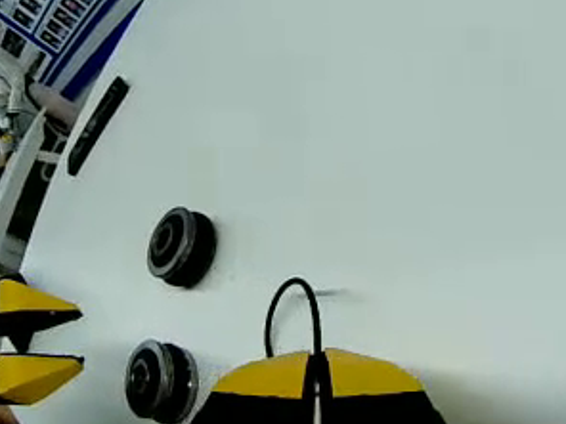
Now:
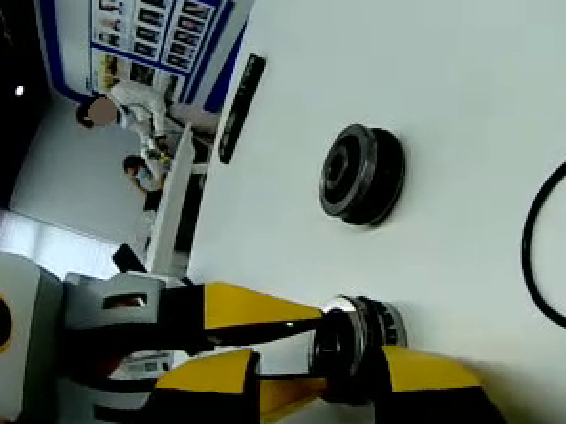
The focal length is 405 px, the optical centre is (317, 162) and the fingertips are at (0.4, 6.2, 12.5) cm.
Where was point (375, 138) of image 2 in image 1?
[195, 222]
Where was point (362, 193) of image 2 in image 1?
[180, 265]
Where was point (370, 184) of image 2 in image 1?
[186, 258]
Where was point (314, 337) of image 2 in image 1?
[130, 364]
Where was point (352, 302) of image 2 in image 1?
[161, 347]
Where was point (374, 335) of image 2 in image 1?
[178, 373]
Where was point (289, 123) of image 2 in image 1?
[138, 158]
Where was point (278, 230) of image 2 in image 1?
[107, 256]
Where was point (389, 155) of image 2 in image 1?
[205, 237]
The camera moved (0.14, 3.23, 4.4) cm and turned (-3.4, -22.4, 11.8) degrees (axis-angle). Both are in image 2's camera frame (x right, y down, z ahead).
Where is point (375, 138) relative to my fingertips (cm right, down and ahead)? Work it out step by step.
Same point in image 1: (195, 222)
Lens distortion: small
Without the rotation = (195, 222) rotated by (3.4, 22.4, -11.8) degrees = (368, 203)
Shift in y = 203 - 138 = 65 px
Pixels from centre = 203 - 162 = 41 px
Depth = (focal length * move down - pixels from centre * move ahead) / shift = (405 * 3.23 - 41 * 4.4) / 65 = (1308.15 - 180.4) / 65 = 1127.75 / 65 = 17.4 cm
Right of the camera = (x - centre x) * depth / focal length = (375 - 317) * 17.4 / 405 = 2.5 cm
Down from the camera = (y - centre y) * depth / focal length = (138 - 162) * 17.4 / 405 = -1.0 cm
Offset = (right, down, depth) - fingertips = (2.5, -1.0, 17.4) - (0.4, 6.2, 12.5) = (2.1, -7.2, 4.9) cm
Is that point where the fingertips would close? no
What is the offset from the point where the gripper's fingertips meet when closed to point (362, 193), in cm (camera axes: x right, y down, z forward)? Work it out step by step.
Same point in image 1: (180, 265)
Lens distortion: too large to triangulate
Estimated depth ~ 16.1 cm
Right of the camera = (x - centre x) * depth / focal length = (362 - 317) * 16.1 / 405 = 1.8 cm
Down from the camera = (y - centre y) * depth / focal length = (193 - 162) * 16.1 / 405 = 1.2 cm
Offset = (right, down, depth) - fingertips = (1.8, 1.2, 16.1) - (0.4, 6.2, 12.5) = (1.4, -5.0, 3.6) cm
Is that point where the fingertips would close? no
